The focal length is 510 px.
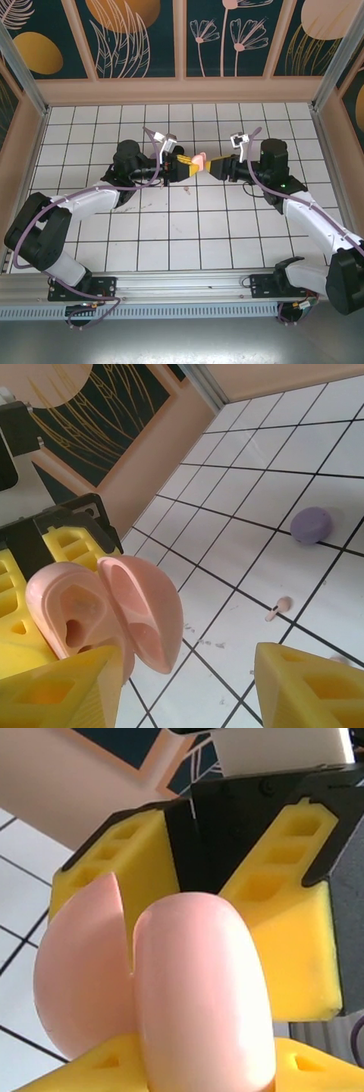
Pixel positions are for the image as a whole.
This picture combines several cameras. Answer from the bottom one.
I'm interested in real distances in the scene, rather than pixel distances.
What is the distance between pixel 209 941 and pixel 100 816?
632 millimetres

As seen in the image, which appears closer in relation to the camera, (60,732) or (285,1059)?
(285,1059)

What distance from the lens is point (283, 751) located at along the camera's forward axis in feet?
0.542

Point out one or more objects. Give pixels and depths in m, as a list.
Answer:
- case (193,982): 0.073 m

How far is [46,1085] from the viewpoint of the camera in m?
0.074

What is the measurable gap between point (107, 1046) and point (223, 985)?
0.024 m

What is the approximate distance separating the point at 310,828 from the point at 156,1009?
0.076 meters

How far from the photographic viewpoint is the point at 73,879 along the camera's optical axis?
156 millimetres

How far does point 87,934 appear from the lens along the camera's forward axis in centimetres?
9.7

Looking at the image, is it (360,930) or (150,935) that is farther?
(360,930)

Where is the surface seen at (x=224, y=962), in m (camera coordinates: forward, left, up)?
(0.075, -0.006, -0.008)

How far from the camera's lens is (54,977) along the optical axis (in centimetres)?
9.9

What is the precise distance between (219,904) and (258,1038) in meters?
0.023

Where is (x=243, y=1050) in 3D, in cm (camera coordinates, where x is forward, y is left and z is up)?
(7.1, -0.9, -1.9)

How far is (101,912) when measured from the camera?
3.88 inches

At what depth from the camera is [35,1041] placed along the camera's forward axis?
39.0 cm

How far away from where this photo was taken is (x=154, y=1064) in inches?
2.87
